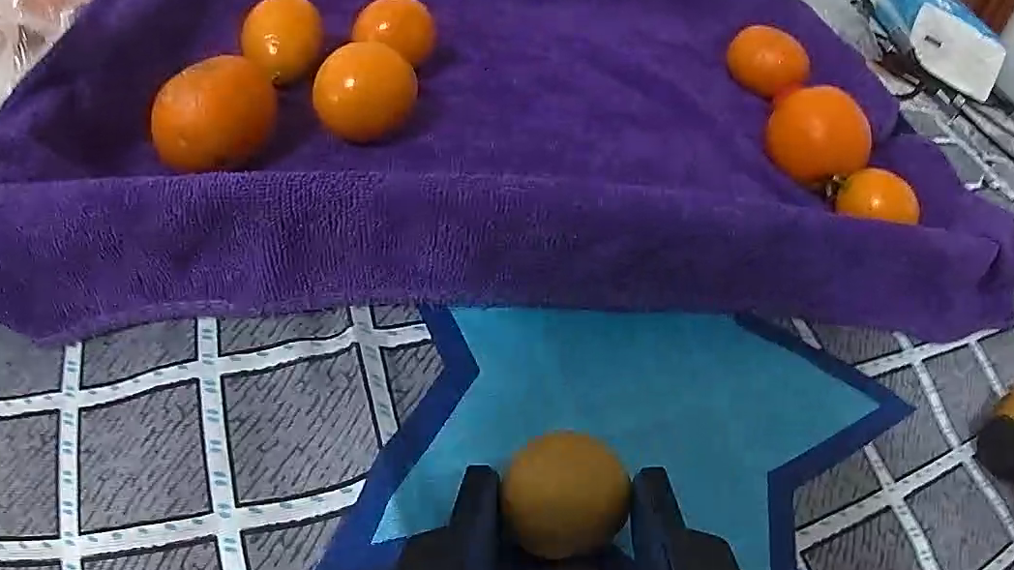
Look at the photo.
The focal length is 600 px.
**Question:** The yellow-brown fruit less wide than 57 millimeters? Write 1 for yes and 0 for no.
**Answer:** 1

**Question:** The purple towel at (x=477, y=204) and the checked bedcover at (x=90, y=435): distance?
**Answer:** 111 millimeters

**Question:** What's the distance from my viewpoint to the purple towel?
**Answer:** 130 millimeters

